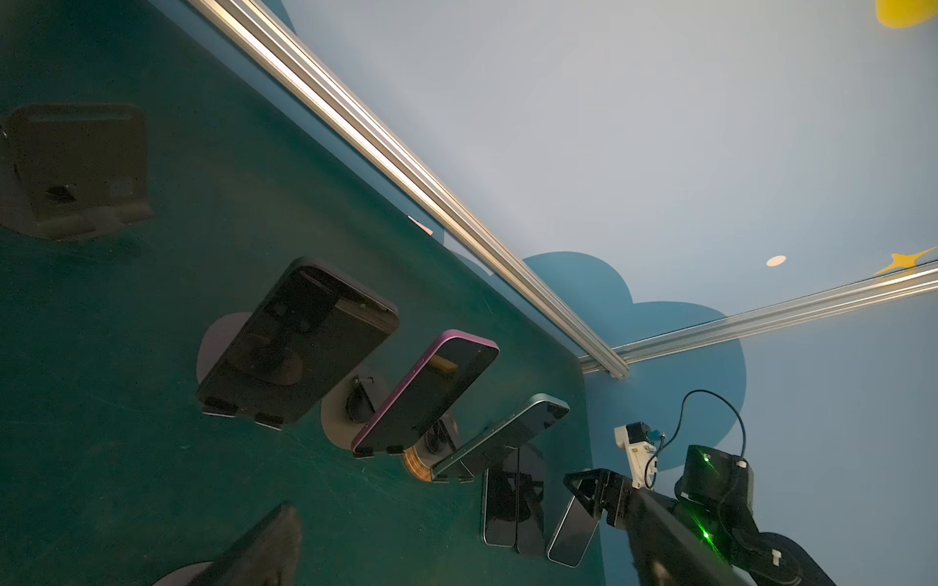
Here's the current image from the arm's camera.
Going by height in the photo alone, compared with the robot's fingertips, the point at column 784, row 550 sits lower.
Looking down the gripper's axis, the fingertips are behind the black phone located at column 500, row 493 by 10.2 inches.
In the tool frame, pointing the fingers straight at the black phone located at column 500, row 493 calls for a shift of 2.3 inches right and 12.9 inches down.
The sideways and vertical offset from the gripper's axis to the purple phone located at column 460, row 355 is 0.1 inches right and 1.9 inches down.
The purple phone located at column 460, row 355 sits 6.6 inches from the gripper's fingertips.
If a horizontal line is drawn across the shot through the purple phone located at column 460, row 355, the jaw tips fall below it.
